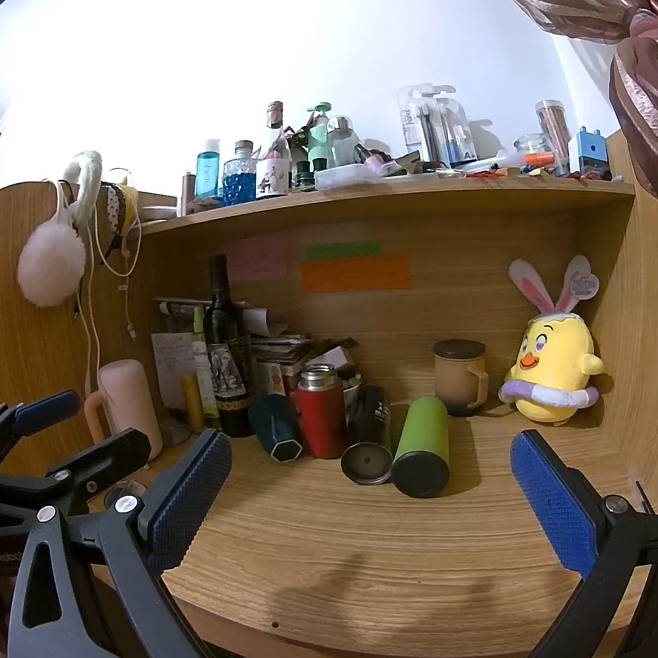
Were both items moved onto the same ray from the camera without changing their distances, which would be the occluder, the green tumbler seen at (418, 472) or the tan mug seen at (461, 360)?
The green tumbler
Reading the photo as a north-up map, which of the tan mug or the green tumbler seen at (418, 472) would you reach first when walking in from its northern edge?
The tan mug
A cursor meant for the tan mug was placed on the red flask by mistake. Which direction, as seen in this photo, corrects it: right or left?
Right
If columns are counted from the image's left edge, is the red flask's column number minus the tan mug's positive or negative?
Negative
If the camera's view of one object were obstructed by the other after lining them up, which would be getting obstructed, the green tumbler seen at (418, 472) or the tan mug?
The tan mug
